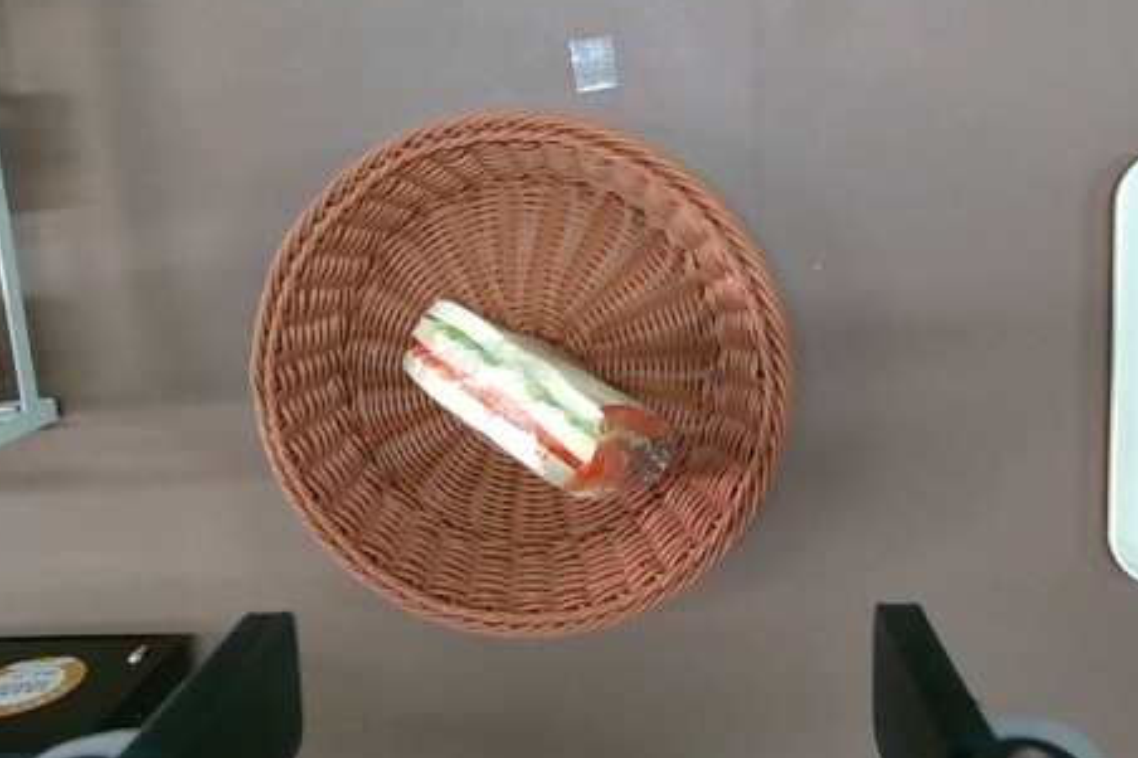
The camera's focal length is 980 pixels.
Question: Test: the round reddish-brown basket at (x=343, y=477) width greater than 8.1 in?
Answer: yes

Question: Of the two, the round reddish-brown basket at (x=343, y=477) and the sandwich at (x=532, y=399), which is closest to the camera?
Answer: The sandwich, by the look of it.

